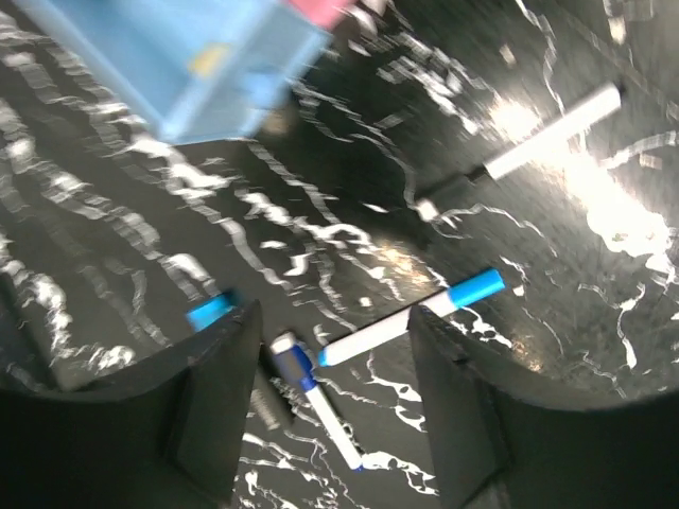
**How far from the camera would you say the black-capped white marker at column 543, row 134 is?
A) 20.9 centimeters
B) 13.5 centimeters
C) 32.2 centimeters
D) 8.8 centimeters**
A

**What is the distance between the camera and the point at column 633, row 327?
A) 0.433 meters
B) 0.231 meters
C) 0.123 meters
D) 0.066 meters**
B

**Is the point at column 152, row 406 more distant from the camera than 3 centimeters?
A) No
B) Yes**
B

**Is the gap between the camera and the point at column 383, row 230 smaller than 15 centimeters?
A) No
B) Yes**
A

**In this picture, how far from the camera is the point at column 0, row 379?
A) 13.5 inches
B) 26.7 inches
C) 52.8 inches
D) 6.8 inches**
A

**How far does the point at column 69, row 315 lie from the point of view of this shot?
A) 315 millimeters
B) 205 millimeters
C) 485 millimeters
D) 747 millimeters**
A

